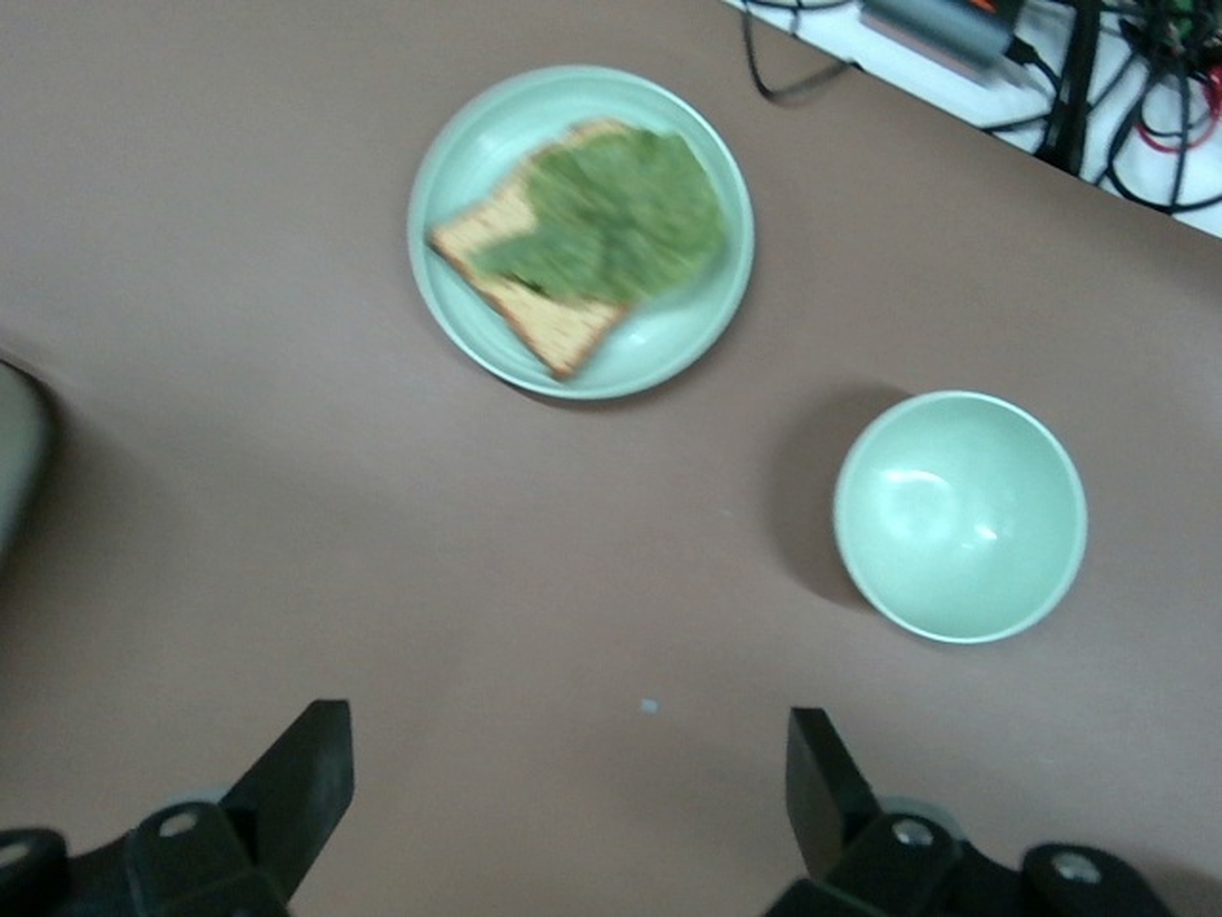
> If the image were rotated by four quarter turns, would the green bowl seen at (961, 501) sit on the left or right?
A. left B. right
B
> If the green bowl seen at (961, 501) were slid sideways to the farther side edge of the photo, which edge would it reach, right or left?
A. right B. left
B
